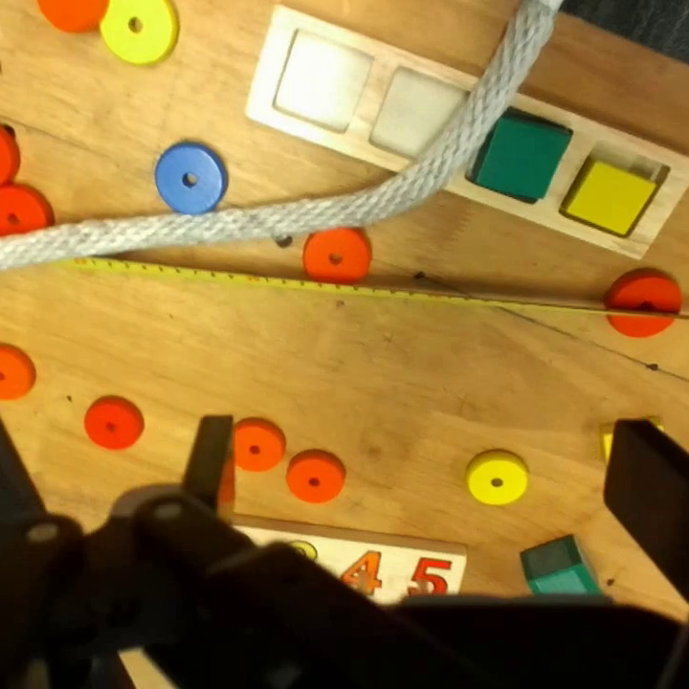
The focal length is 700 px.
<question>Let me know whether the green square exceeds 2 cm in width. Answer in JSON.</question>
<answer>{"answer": true}</answer>
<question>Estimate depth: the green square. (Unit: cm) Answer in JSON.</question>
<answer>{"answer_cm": 32.7}</answer>
